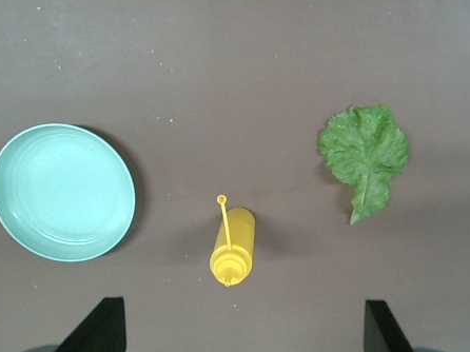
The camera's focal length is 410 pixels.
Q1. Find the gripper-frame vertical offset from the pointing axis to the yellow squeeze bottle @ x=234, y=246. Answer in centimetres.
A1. The gripper should go 7.1cm down.

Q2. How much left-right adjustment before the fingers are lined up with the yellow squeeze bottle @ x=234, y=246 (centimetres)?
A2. From here, 3.3cm left.

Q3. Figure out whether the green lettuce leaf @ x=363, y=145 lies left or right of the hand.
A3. Right.

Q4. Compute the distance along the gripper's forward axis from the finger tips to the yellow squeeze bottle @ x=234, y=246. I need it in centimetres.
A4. The yellow squeeze bottle @ x=234, y=246 is 29.3cm ahead.

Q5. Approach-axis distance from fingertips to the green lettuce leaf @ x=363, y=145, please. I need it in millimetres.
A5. 408mm forward.

